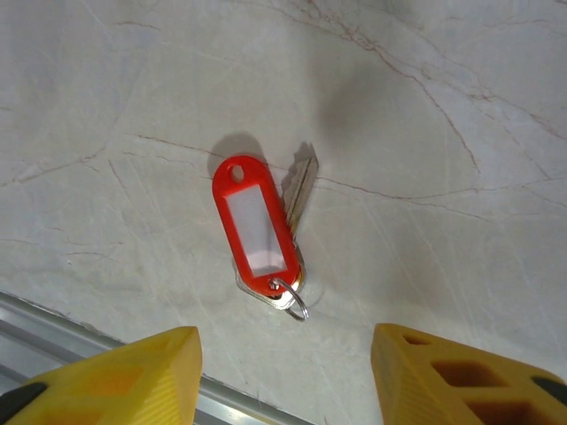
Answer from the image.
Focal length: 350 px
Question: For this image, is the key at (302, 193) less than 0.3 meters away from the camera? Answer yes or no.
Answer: yes

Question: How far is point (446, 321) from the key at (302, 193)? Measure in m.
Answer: 0.059 meters

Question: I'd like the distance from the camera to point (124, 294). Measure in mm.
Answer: 149 millimeters

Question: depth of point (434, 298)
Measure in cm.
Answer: 10.6 centimeters

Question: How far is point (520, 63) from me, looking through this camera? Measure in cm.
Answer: 8.6 centimeters

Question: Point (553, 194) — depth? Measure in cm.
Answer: 9.0 centimeters

